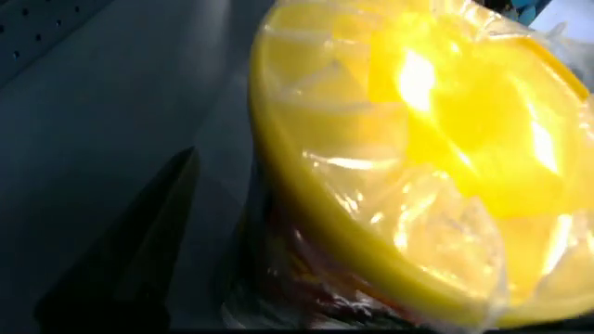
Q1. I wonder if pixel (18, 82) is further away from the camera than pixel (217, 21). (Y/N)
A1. N

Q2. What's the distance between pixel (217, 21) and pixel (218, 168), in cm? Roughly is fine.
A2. 20

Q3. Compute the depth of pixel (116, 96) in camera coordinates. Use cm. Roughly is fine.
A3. 27

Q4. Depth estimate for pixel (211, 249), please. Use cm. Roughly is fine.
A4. 23

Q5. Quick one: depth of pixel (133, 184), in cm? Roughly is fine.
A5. 23

